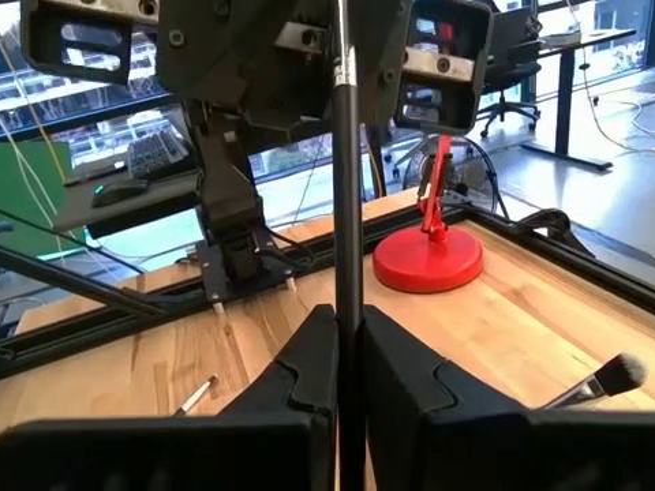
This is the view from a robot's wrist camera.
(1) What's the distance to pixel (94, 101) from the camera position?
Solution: 2.9 m
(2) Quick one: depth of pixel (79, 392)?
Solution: 0.5 m
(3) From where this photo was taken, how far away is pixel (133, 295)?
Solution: 0.6 m
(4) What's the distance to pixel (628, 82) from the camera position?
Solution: 4.2 m
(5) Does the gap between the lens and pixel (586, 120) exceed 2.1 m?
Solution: Yes
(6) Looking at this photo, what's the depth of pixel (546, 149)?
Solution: 3.2 m
